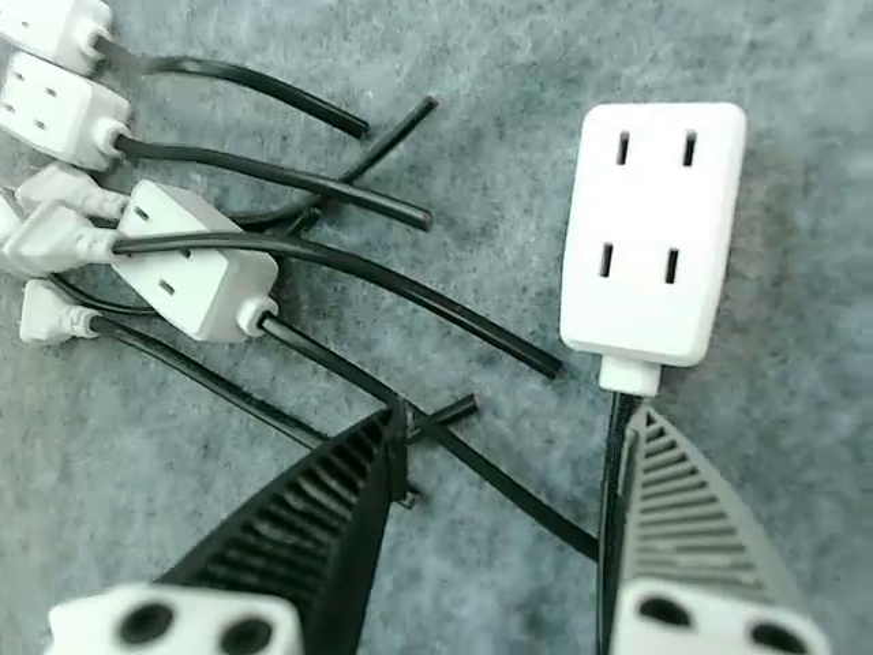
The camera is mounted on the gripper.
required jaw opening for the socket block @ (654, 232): 0.030 meters
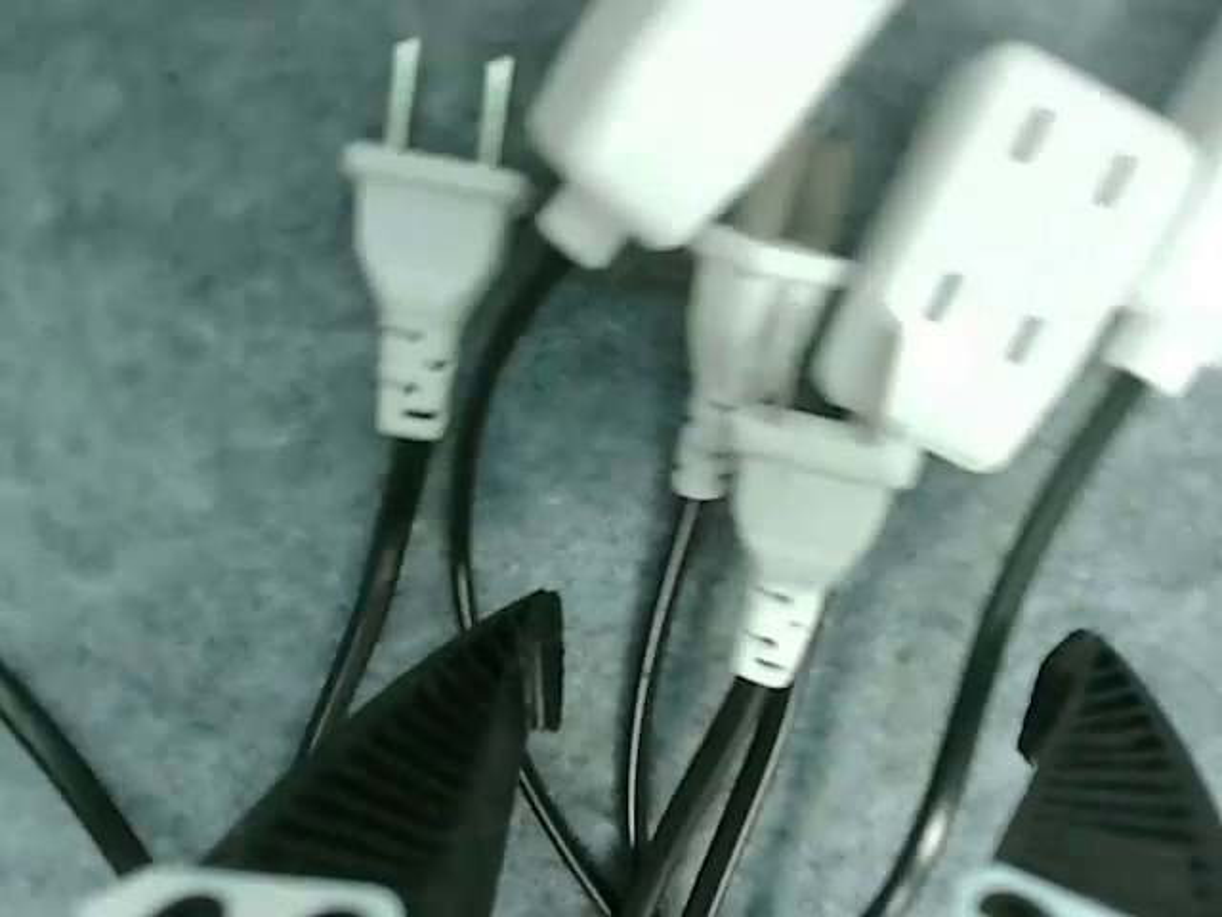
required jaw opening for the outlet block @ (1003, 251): 0.031 meters
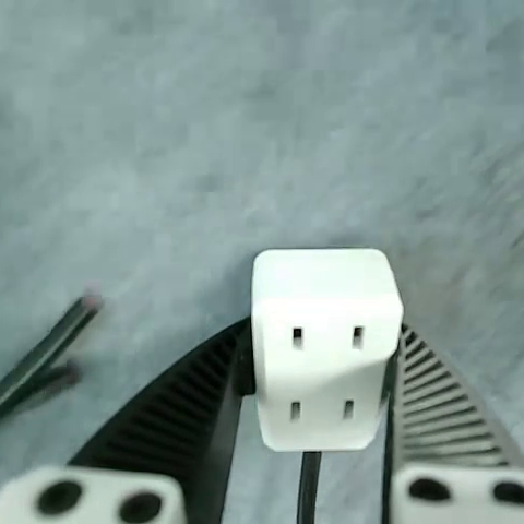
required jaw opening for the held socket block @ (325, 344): 0.031 meters
